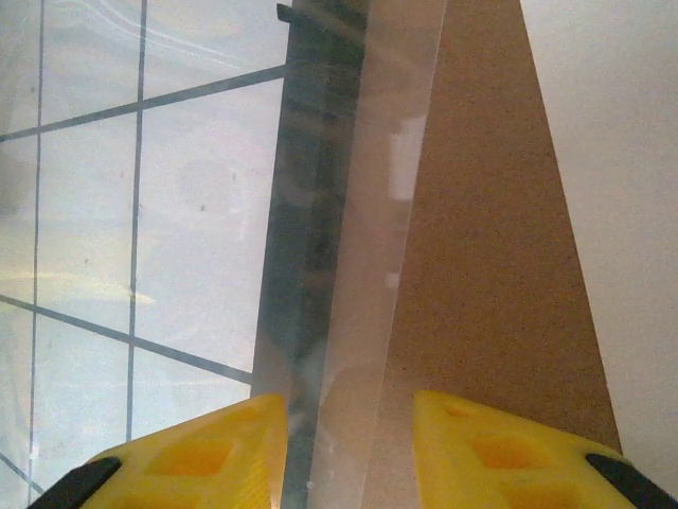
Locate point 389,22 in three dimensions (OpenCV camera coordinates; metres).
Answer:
(0.013, -0.062, 0.108)

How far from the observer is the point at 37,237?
9.14 inches

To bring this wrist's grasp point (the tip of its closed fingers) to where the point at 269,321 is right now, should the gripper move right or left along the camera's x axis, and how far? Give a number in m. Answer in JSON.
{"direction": "left", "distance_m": 0.024}

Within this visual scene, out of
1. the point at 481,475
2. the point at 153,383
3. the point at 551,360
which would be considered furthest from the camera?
the point at 153,383

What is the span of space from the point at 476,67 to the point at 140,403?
0.175 metres

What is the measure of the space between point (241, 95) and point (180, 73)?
37 mm

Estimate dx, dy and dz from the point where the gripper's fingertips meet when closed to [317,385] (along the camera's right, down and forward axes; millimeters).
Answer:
(-8, 2, 29)

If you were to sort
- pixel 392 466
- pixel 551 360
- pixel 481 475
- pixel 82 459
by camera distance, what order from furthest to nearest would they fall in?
pixel 82 459 > pixel 392 466 > pixel 551 360 > pixel 481 475

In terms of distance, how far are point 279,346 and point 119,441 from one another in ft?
0.364

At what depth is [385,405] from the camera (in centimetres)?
11.0

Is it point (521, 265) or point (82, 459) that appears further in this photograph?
point (82, 459)

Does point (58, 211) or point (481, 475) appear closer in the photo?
point (481, 475)

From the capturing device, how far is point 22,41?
242 millimetres

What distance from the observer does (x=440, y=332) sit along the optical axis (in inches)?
3.98

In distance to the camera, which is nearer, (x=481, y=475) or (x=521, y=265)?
(x=481, y=475)

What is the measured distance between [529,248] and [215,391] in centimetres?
11.4

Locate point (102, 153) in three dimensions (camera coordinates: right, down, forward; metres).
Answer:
(-0.109, -0.049, 0.192)

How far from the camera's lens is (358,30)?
0.373ft

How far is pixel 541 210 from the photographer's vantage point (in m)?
0.088

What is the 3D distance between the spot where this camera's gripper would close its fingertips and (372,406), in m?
0.021

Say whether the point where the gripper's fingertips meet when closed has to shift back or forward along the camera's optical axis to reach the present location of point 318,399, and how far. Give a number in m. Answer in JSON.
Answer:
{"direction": "forward", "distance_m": 0.029}

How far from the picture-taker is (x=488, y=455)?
71mm

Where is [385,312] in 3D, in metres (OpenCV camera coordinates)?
(0.012, 0.014, 0.110)

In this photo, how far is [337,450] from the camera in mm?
118

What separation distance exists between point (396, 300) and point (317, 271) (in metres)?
0.026

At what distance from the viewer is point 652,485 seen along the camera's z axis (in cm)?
5.5
